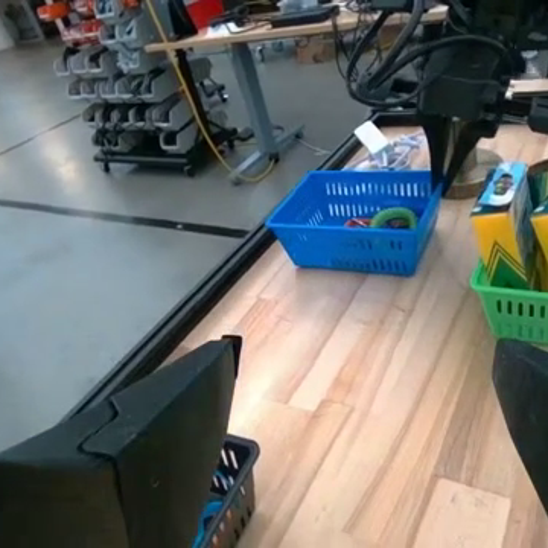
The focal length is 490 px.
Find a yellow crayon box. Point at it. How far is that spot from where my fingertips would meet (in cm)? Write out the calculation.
Where the fingertips would meet: pixel (369, 364), depth ≈ 11.0 cm
Yellow crayon box: pixel (504, 206), depth ≈ 32.5 cm
Ahead = object depth − fingertip depth = 32.5 − 11.0 = 21.5 cm
Right of the fingertips ≈ 10.9 cm
Down from the fingertips ≈ -6.7 cm
Distance = √(ahead² + right² + down²) = √(21.5² + 10.9² + (-6.7)²) = 25.0 cm
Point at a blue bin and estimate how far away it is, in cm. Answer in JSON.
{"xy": [335, 197], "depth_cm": 54.6}
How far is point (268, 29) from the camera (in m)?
2.076
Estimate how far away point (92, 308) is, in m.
2.062
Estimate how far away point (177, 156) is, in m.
2.938
